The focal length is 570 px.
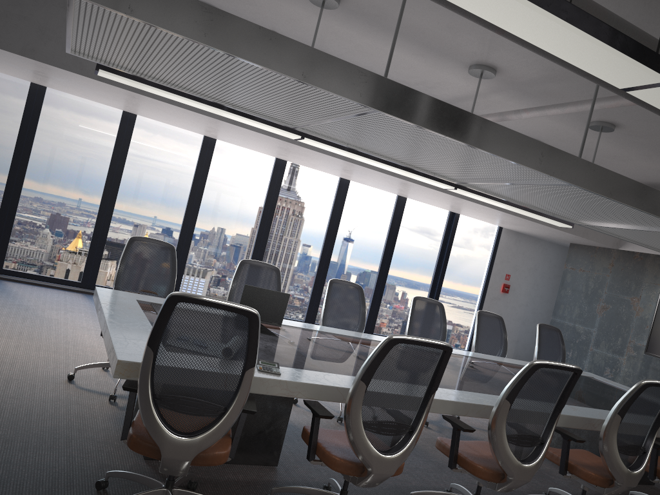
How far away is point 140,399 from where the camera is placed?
8.01 ft

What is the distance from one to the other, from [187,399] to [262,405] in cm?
115

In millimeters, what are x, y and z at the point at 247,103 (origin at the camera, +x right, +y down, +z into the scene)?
(-584, -1023, 4060)

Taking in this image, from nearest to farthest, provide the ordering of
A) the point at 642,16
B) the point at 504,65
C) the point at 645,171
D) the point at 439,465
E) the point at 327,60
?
the point at 327,60 → the point at 642,16 → the point at 439,465 → the point at 504,65 → the point at 645,171

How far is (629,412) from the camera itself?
3692 mm

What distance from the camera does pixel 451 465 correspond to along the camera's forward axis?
339 centimetres

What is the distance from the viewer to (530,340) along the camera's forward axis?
11449 millimetres

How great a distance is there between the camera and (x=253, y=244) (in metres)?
8.87

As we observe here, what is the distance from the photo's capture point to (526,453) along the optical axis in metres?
3.35

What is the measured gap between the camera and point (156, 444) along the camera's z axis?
7.97 feet

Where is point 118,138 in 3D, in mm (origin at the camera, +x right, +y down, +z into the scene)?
(-2914, -1504, 7867)

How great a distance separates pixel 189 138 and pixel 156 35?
551 cm

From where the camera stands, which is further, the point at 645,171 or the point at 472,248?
the point at 472,248

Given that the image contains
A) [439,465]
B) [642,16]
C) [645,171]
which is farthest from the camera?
[645,171]

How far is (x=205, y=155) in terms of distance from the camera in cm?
839

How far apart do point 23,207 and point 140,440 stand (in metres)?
6.06

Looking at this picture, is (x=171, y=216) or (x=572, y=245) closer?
(x=171, y=216)

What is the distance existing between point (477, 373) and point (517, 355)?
284 inches

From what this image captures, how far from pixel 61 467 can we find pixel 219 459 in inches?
40.9

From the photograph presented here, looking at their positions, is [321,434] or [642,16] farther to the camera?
[642,16]

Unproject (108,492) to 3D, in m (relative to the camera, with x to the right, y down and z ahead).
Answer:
(-1.12, 1.24, 2.89)

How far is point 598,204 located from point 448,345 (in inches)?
99.8

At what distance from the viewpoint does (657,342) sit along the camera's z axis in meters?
8.46
